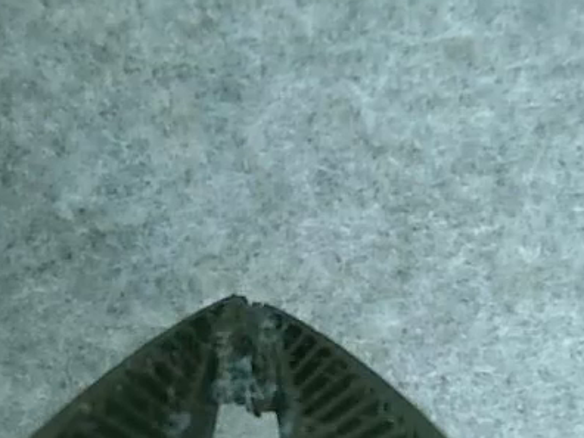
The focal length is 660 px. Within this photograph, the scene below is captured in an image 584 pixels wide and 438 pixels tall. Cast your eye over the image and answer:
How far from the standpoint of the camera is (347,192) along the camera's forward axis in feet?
0.465

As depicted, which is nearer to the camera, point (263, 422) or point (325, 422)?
point (325, 422)

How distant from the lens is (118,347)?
15.3 centimetres

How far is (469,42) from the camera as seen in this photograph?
0.133 m

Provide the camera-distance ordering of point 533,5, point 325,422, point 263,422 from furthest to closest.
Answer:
point 263,422, point 533,5, point 325,422

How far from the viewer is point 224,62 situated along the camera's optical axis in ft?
0.451

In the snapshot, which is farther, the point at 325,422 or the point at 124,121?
the point at 124,121

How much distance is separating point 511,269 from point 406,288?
0.074 feet

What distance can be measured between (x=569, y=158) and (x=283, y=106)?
2.37 inches

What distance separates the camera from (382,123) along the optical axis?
0.138 metres

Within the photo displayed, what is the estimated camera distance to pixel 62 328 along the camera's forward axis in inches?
6.02

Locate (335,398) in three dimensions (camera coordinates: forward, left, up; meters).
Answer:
(0.100, -0.006, -0.027)

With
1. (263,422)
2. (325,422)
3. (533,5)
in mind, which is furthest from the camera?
(263,422)

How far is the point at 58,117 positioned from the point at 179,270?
0.042 metres

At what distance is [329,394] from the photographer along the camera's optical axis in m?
0.101

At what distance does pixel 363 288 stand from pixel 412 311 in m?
0.012

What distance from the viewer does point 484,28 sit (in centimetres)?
13.2

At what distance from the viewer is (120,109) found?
141mm

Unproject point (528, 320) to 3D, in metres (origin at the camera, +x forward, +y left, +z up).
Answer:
(0.147, -0.052, -0.022)

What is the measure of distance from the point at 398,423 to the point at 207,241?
0.066 m

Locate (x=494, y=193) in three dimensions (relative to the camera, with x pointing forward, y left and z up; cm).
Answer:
(14.0, -4.3, 0.5)

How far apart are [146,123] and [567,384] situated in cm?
10.9

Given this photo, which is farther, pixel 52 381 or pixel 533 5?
pixel 52 381
